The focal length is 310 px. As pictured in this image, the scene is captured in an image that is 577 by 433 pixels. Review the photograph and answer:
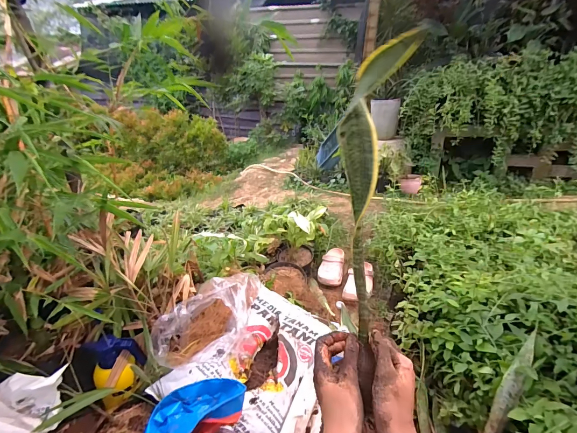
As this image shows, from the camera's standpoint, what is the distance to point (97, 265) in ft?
3.114

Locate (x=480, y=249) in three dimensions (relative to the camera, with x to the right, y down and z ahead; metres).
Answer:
(0.716, 0.121, 1.141)

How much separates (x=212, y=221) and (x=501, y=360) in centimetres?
163.7

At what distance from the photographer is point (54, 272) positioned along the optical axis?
966 millimetres

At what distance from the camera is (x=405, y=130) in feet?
7.313

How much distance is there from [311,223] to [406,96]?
1403mm

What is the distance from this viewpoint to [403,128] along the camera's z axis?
7.330ft

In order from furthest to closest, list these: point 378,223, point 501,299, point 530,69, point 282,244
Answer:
point 530,69 > point 282,244 > point 378,223 > point 501,299

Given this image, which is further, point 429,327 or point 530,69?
point 530,69

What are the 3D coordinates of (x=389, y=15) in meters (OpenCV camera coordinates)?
(0.724, -1.434, 2.187)

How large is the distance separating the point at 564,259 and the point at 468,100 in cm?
128.8

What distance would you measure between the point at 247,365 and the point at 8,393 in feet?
1.861

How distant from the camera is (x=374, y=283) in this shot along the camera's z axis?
1295mm

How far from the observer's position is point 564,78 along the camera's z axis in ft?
6.185

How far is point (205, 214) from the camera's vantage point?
2.045 m

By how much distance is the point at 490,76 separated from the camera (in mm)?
1908

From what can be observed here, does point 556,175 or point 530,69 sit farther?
point 556,175

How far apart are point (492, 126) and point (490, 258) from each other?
128.1 cm

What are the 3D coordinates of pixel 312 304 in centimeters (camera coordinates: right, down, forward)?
(10.0, 35.7, 125.1)

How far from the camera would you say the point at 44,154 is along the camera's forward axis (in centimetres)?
77.3

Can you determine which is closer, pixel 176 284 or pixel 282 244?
pixel 176 284

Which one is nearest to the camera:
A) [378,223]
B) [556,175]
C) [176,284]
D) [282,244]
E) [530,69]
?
[176,284]

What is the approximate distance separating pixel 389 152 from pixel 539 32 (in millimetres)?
1236
